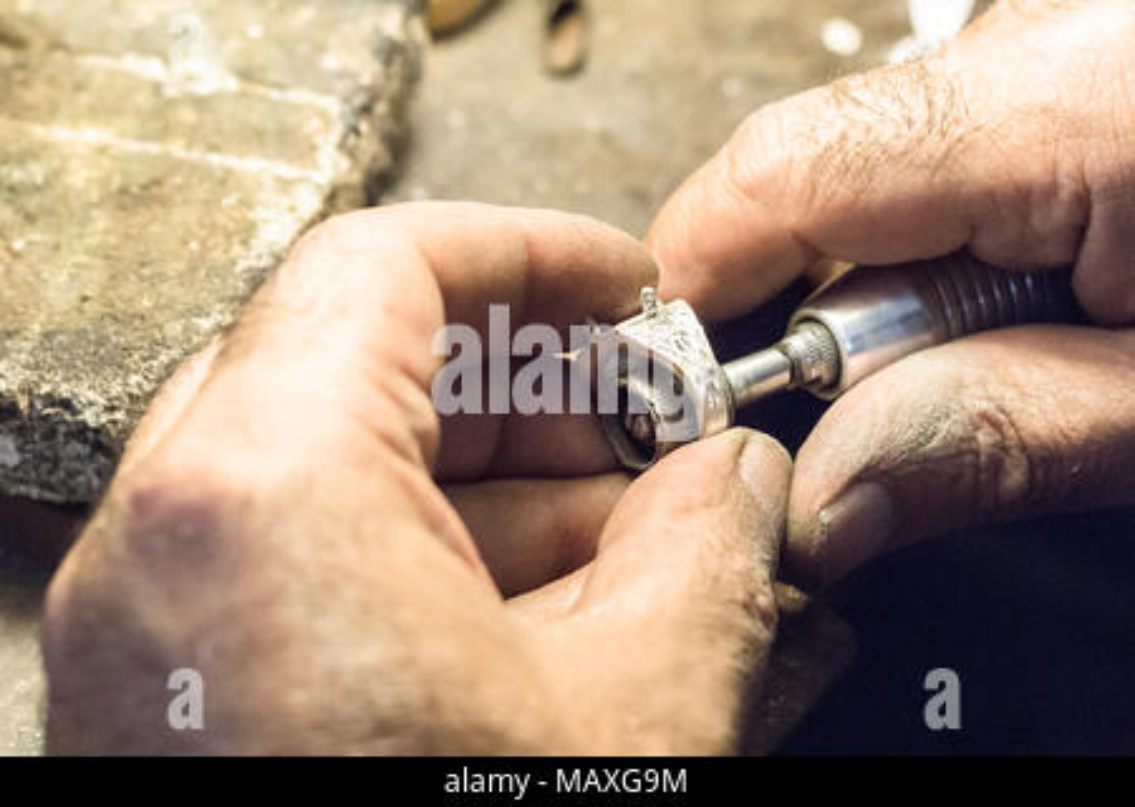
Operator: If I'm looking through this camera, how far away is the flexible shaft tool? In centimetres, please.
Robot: ~24.9 cm
